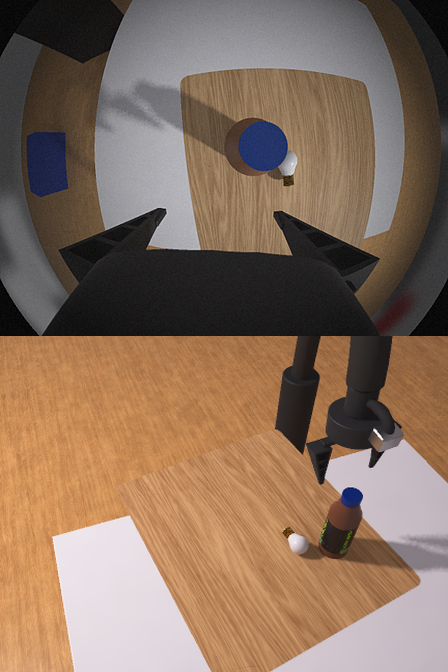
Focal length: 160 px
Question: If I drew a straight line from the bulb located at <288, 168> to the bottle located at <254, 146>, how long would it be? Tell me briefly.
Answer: About 0.127 metres apart.

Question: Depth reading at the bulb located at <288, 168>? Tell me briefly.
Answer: Roughly 0.196 metres from the viewpoint.

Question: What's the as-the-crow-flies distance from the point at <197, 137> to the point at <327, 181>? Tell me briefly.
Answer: Close to 0.225 metres.

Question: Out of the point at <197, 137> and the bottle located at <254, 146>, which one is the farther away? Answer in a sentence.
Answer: The point at <197, 137> is further away.

